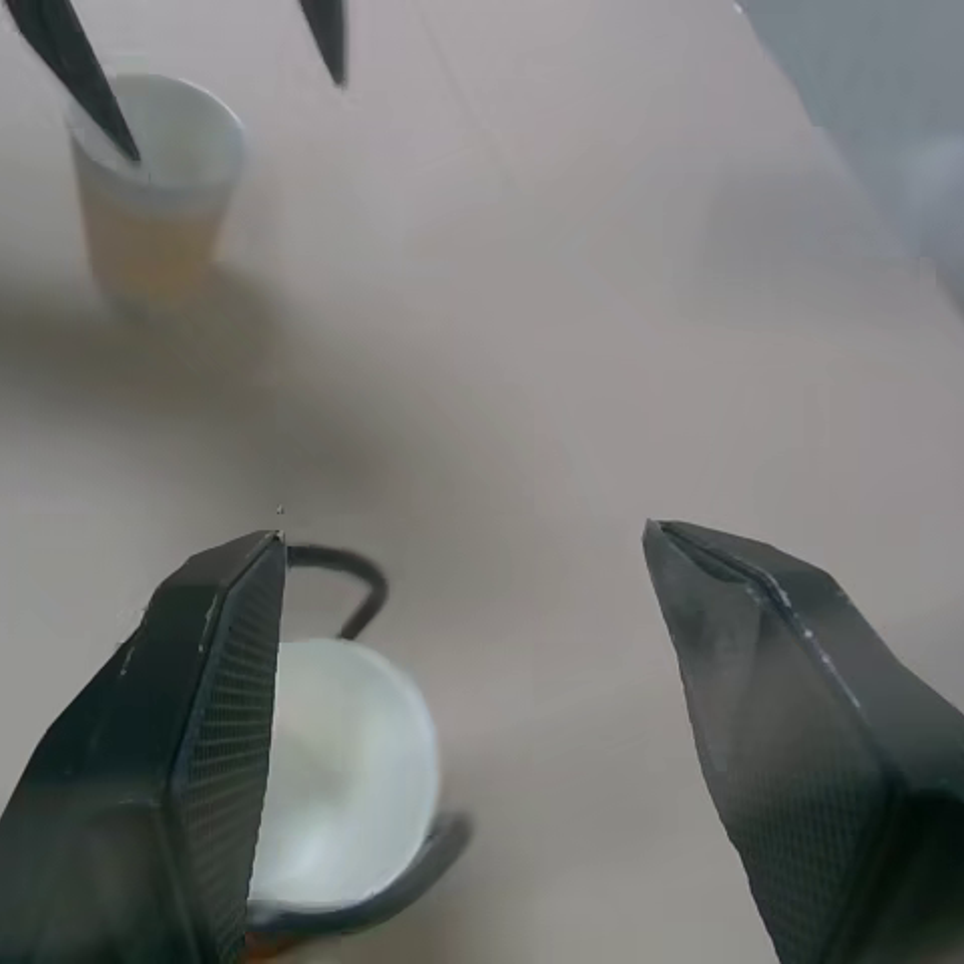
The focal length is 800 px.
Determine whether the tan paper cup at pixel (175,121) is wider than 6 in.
nope

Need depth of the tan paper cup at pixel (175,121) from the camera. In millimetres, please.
342 mm

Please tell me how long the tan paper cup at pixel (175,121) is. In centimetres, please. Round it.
10 cm

